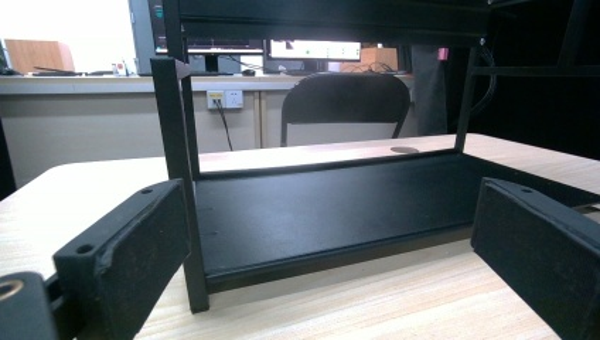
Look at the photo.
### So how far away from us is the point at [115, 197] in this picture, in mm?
~381 millimeters

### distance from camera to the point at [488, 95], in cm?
~138.5 centimeters

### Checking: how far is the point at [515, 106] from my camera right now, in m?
~1.328 meters

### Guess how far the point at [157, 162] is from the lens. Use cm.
~53.1 centimeters

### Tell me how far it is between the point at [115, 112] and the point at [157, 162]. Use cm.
~106.1 centimeters

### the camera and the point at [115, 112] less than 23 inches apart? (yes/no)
No

